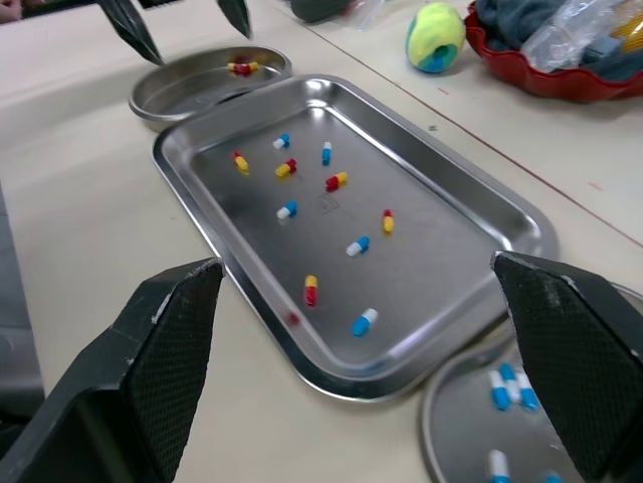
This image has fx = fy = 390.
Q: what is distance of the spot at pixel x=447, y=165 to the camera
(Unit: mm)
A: 326 millimetres
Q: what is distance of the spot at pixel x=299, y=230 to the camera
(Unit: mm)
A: 308 millimetres
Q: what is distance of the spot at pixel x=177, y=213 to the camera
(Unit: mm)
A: 318 millimetres
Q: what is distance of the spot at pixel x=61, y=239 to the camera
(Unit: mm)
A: 305 millimetres
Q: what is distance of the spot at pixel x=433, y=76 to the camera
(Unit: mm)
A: 454 millimetres
